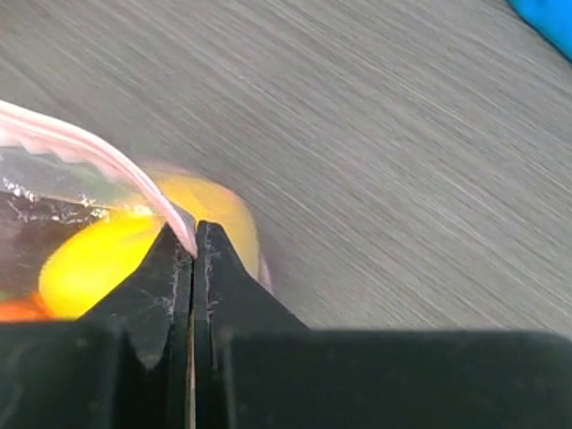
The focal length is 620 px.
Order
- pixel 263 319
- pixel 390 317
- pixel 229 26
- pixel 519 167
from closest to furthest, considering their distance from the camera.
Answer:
1. pixel 263 319
2. pixel 390 317
3. pixel 519 167
4. pixel 229 26

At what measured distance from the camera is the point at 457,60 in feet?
1.500

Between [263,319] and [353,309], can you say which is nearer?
[263,319]

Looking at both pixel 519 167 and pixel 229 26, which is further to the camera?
pixel 229 26

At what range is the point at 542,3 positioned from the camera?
1.496ft

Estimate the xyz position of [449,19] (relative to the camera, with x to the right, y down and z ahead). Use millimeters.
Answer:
(122, -146, 470)

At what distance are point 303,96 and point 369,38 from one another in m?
0.071

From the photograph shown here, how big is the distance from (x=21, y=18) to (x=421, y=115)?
0.320 meters

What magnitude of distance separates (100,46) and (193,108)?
0.308 feet

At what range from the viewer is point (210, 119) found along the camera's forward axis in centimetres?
43.6

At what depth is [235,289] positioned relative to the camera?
3.97 inches

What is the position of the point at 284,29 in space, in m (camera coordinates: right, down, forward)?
(-0.001, -0.141, 0.464)

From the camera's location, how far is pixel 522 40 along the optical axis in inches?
18.27

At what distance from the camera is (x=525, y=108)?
444 mm

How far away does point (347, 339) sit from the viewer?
0.120 ft

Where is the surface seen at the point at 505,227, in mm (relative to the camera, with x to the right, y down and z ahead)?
(138, 7, 413)

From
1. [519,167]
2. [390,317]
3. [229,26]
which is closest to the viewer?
[390,317]

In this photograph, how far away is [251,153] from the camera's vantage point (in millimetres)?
427

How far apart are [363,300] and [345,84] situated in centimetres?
15.6

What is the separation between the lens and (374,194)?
1.373 feet

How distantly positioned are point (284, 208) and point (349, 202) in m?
0.043

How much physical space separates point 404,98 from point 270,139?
3.93 inches

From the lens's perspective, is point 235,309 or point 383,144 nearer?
point 235,309
